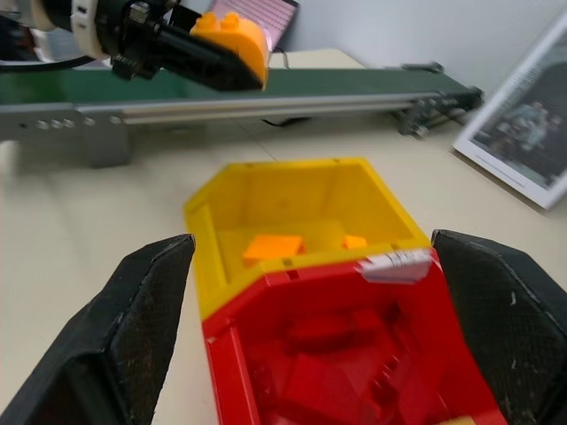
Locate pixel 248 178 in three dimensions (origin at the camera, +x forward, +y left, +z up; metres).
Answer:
(0.310, 0.027, 0.030)

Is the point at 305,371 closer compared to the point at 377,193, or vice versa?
the point at 305,371

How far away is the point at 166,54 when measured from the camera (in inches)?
8.71

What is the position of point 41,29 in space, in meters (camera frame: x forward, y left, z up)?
(0.232, 0.160, 0.123)

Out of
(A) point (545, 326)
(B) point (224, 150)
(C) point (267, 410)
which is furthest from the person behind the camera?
(B) point (224, 150)

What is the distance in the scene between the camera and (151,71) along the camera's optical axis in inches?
9.36

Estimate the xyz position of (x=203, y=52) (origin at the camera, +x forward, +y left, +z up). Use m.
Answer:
(0.216, 0.047, 0.099)

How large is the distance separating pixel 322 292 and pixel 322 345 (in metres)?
0.04

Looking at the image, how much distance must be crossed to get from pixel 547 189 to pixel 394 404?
0.42m

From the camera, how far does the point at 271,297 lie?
22.5 centimetres

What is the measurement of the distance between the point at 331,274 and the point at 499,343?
16.0 cm

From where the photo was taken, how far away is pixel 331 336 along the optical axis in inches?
9.75

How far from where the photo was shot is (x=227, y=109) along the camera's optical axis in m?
0.40

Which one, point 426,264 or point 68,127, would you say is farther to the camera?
point 68,127

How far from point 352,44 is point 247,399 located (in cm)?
85.0

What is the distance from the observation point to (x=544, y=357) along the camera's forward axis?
6.1 centimetres

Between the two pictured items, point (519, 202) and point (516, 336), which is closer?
point (516, 336)

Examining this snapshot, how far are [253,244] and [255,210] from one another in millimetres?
37

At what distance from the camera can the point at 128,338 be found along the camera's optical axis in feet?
0.20

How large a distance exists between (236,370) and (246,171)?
0.536 ft

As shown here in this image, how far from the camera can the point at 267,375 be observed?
237 millimetres

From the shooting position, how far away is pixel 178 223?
0.34 m

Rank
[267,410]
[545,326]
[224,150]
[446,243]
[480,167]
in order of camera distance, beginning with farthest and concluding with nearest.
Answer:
[480,167] > [224,150] > [267,410] > [446,243] > [545,326]
